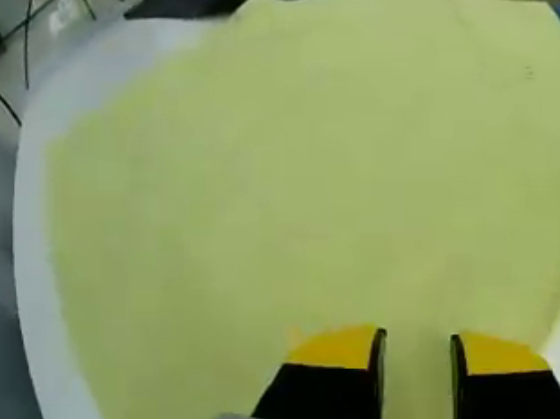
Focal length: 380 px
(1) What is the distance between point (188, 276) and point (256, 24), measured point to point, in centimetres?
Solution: 23.0 centimetres
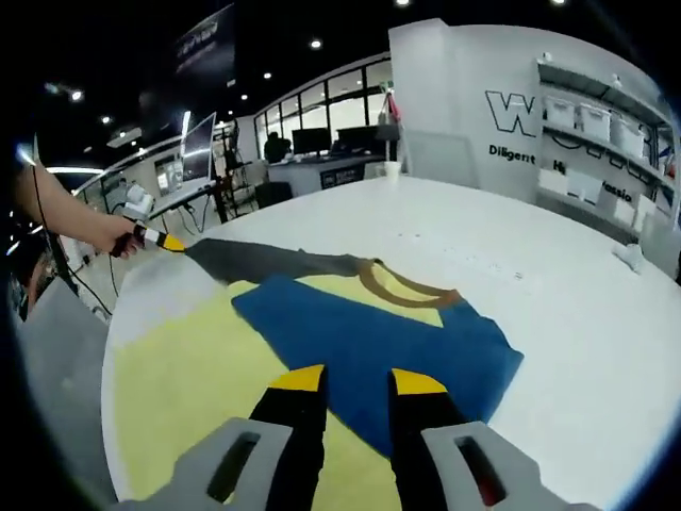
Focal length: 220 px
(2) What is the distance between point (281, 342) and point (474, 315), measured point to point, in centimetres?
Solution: 20.7 centimetres
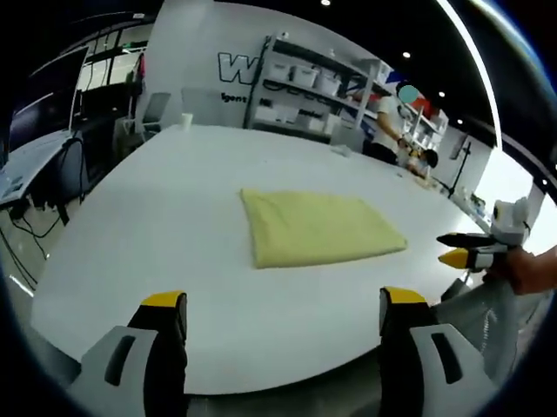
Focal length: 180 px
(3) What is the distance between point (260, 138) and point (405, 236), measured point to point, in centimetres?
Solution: 80.3 centimetres
